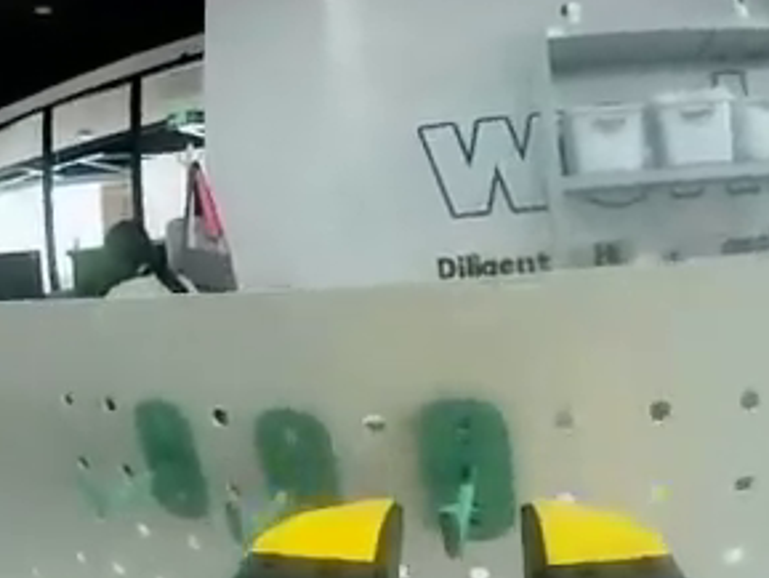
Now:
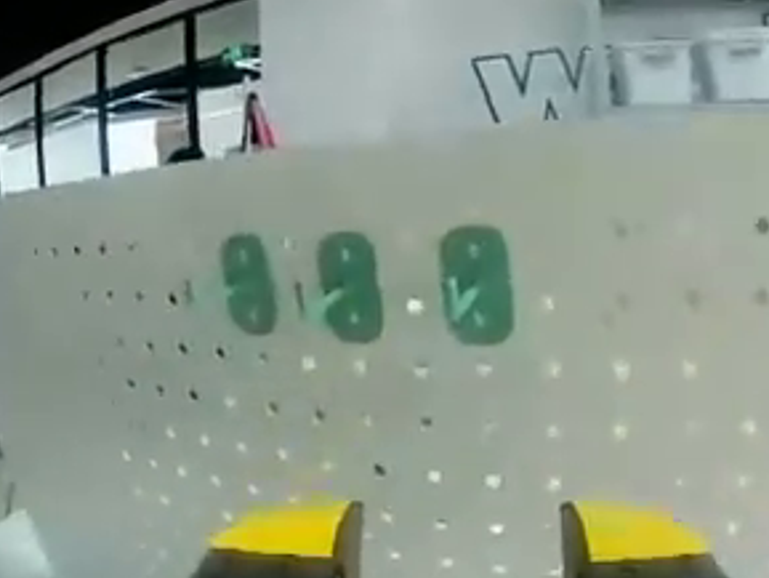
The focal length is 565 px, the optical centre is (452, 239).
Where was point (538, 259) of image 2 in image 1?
[553, 454]
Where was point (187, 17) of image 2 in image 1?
[134, 80]
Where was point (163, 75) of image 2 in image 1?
[109, 139]
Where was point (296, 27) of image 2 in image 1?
[241, 97]
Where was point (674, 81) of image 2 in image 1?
[625, 146]
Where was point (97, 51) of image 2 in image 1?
[43, 112]
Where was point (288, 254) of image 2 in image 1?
[215, 432]
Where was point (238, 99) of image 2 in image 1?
[181, 166]
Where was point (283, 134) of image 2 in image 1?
[226, 210]
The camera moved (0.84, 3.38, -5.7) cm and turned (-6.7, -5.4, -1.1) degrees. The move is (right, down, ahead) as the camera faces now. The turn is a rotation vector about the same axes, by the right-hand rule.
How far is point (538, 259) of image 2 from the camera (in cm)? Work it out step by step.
Match in image 1: (553, 454)
Lens distortion: too large to triangulate
Depth by eye ≈ 20.0 cm
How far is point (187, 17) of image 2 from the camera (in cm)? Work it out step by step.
Match in image 1: (134, 80)
Lens distortion: too large to triangulate
Depth by eye ≈ 368.5 cm
